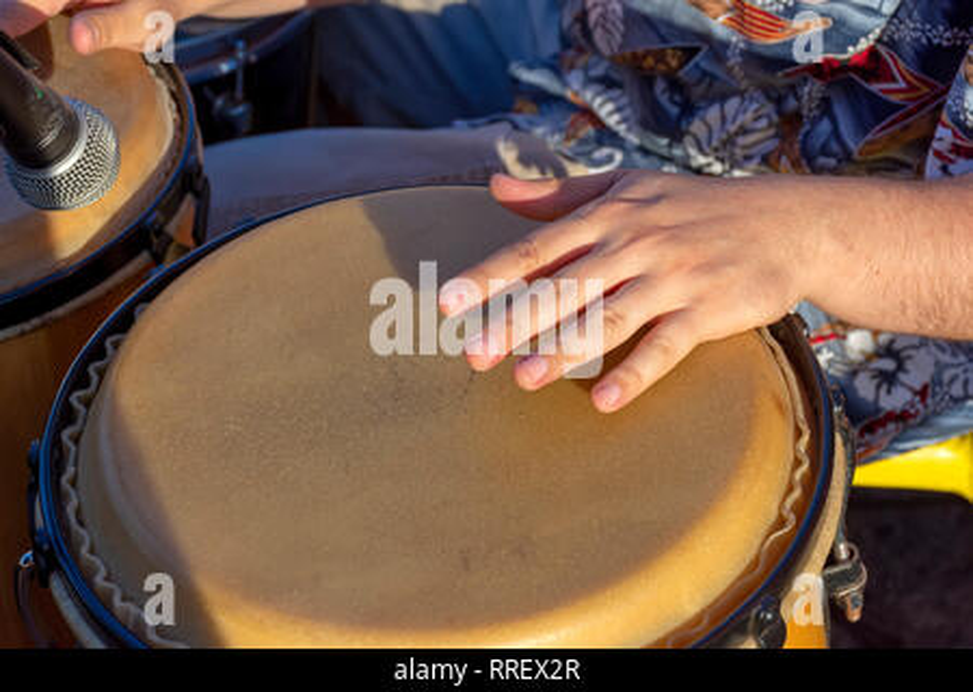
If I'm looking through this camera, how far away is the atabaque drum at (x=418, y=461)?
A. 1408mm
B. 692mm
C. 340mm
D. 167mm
B
